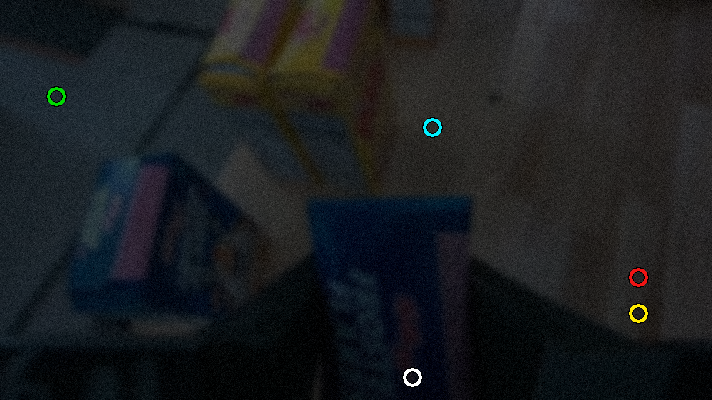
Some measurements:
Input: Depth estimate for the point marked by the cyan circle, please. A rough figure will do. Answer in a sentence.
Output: The point marked by the cyan circle sits about 30 cm away.
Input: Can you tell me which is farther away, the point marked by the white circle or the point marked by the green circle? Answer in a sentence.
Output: The point marked by the green circle is farther.
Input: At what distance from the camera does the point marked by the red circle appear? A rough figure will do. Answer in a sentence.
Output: The camera is 35 cm from the point marked by the red circle.
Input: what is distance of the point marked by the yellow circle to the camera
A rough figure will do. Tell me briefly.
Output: Roughly 34 cm from the viewpoint.
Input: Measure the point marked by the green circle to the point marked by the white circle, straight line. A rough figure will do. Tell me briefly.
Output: About 266 cm, straight-line.
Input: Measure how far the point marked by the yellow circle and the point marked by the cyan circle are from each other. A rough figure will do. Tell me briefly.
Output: 27 cm or so.
